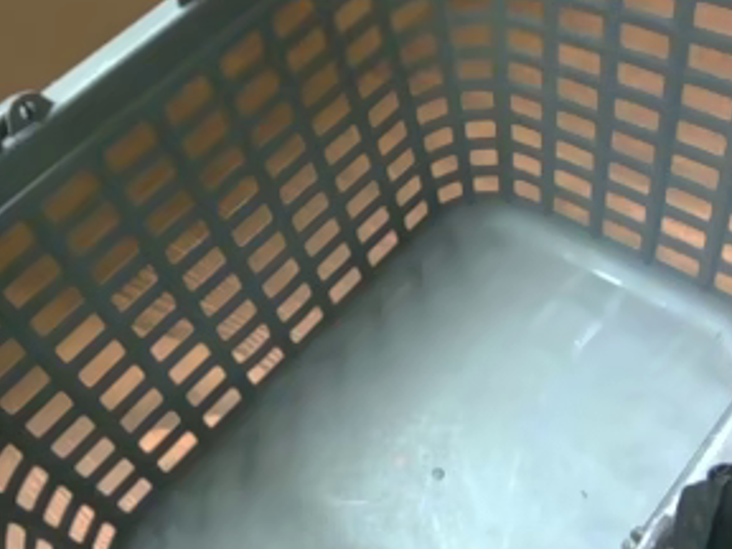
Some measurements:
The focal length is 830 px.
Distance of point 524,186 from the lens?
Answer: 55.3 cm
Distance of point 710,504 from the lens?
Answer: 9.8 cm
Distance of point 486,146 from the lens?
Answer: 53.7 cm
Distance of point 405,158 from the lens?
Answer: 54.9 cm
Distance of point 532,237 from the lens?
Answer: 55.3 cm
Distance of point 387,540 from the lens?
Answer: 46.1 cm
